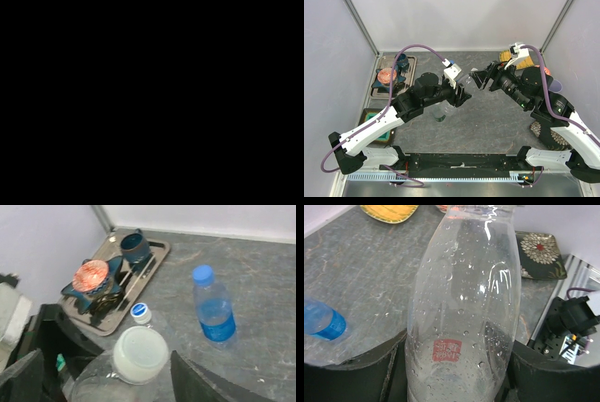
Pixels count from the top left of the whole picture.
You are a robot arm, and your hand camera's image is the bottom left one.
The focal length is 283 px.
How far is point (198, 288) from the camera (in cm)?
46.9
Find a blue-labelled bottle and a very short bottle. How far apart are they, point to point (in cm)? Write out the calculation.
Blue-labelled bottle: pixel (212, 309), depth ≈ 49.0 cm
Very short bottle: pixel (140, 314), depth ≈ 47.0 cm
Offset in the image plane ≈ 12.8 cm
Depth offset = 49.0 - 47.0 = 2.0 cm
Total distance = sqrt(offset in the image plane^2 + depth offset^2) = sqrt(12.8^2 + 2.0^2) = 13.0 cm
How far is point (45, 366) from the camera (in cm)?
22.9
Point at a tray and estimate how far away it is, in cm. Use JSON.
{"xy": [151, 264], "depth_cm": 82.6}
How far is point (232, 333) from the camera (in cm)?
55.0
